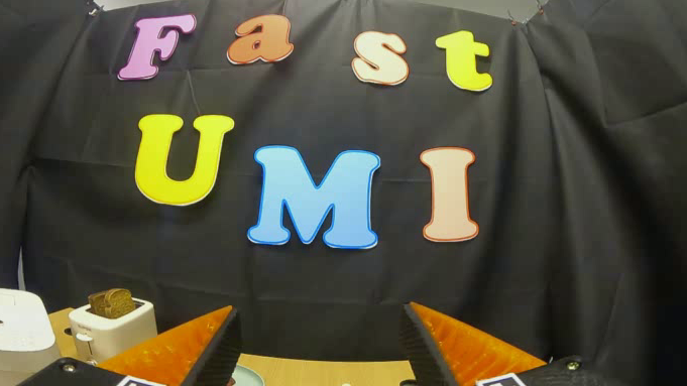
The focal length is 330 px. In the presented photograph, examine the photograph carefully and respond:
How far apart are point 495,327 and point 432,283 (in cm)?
25.1

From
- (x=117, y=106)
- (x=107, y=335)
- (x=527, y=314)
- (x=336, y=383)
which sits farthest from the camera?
(x=117, y=106)

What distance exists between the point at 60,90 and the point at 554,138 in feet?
5.863

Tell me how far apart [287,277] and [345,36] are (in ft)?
2.983

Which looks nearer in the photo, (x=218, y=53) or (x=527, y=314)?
(x=527, y=314)

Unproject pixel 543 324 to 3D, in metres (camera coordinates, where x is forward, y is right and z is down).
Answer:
(0.714, 0.564, 0.423)

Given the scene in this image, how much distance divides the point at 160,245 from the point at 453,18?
4.554ft

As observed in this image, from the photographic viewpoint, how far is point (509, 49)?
3.279 feet

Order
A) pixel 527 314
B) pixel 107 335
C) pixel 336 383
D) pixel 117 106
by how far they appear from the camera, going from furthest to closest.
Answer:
pixel 117 106, pixel 527 314, pixel 336 383, pixel 107 335

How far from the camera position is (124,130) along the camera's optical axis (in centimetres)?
87.3

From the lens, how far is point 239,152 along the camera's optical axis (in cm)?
91.5

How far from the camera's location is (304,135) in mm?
933

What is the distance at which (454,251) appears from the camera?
87.7 centimetres

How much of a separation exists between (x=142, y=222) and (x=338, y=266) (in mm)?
613

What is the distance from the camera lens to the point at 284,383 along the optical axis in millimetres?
605

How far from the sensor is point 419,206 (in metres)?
0.903

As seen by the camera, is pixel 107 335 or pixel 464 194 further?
pixel 464 194

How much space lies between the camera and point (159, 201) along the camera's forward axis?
86.3cm

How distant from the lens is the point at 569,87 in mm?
799

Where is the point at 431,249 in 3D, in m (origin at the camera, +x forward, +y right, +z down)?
(0.880, 0.248, 0.182)

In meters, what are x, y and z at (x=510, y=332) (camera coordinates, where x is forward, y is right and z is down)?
(0.754, 0.478, 0.452)

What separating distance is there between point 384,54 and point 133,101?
0.879 m
